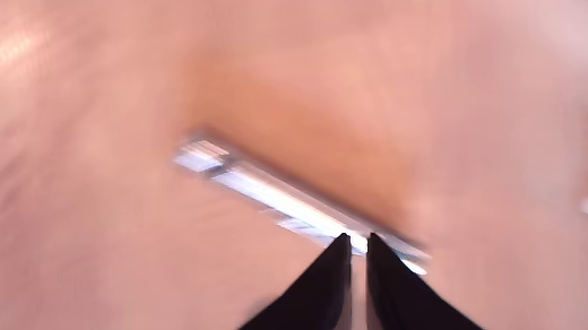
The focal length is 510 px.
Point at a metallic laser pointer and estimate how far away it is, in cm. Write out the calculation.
Location: (295, 208)
Edges: (292, 230), (313, 191)
Size in pixels = sqrt((313 - 292)^2 + (230 - 191)^2) = 44 px
Actual size ≈ 1.9 cm
Depth = focal length * actual size / size in pixels = 510 * 1.9 / 44 = 22.0 cm
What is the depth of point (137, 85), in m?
0.21
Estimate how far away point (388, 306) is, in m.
0.09
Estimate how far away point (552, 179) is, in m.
0.27
